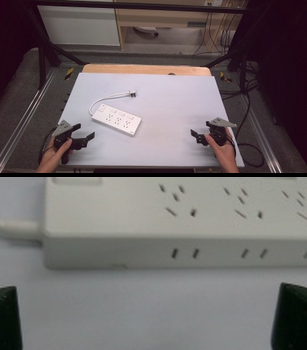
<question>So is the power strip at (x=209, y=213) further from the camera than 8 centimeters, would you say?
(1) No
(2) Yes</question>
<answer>2</answer>
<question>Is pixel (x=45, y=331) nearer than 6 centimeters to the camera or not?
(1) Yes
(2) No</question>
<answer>2</answer>
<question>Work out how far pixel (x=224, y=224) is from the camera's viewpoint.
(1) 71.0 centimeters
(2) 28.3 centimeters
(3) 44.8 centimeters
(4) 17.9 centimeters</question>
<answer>4</answer>
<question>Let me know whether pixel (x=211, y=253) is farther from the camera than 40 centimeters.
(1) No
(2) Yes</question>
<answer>1</answer>
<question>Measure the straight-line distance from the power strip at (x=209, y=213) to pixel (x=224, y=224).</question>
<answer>1.1 centimeters</answer>
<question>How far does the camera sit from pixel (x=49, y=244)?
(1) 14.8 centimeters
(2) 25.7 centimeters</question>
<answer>1</answer>
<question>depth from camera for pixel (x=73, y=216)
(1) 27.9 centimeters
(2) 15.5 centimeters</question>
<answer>2</answer>
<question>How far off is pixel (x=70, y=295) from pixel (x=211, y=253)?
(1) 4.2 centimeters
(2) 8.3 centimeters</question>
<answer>2</answer>
